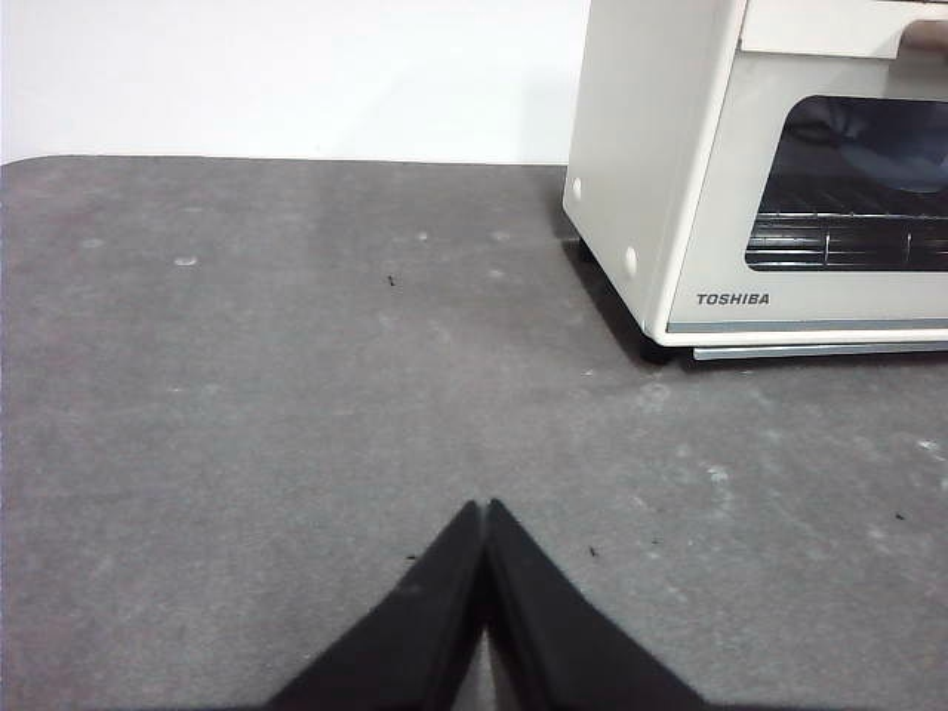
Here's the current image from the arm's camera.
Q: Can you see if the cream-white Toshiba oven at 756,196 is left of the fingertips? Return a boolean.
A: false
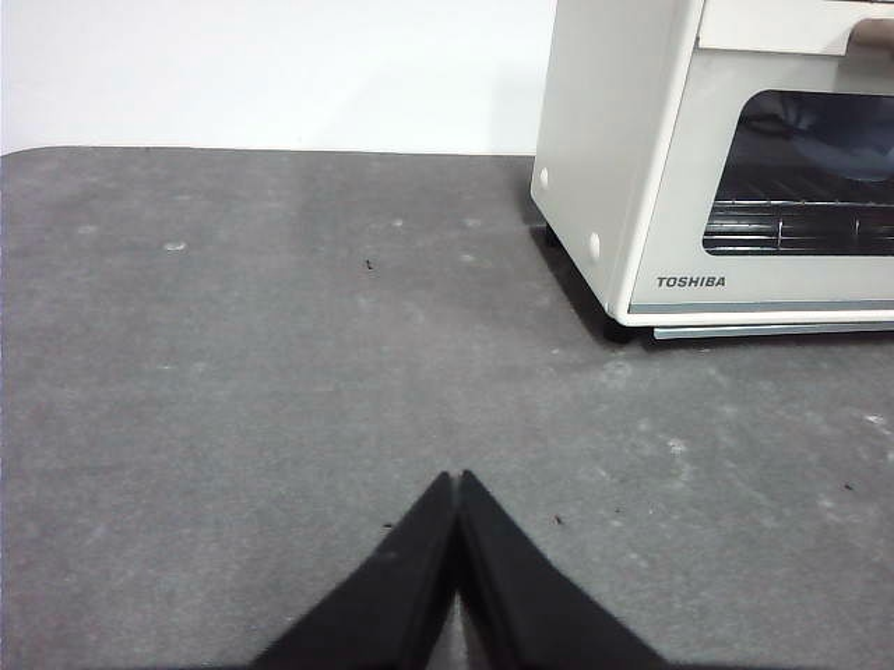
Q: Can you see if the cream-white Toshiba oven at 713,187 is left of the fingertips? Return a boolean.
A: false
